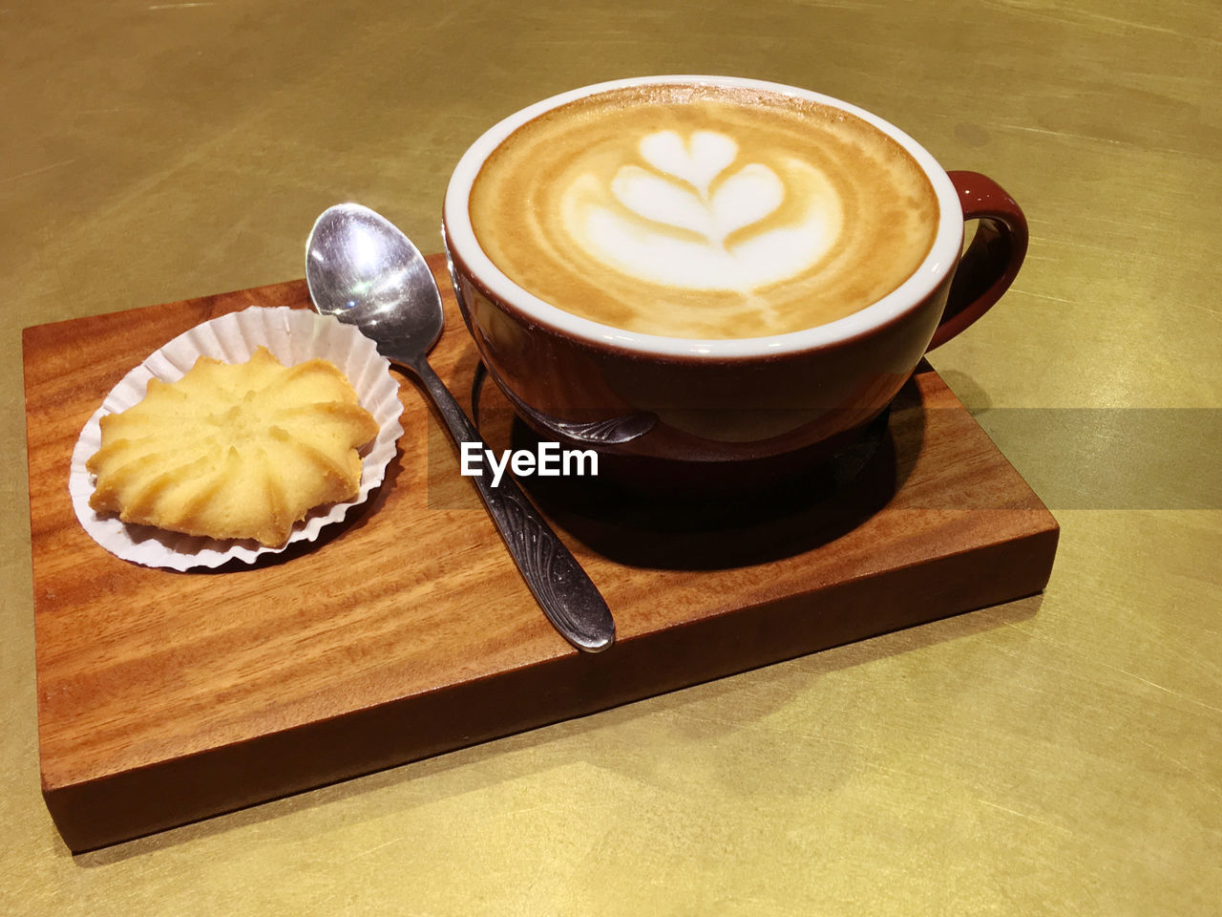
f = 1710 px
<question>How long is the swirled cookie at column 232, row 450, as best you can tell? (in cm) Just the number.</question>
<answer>6.0</answer>
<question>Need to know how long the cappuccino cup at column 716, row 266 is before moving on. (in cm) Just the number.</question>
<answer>11.1</answer>
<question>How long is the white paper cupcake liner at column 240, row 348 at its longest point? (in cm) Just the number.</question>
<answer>7.6</answer>
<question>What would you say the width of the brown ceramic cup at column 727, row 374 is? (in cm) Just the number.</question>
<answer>10.0</answer>
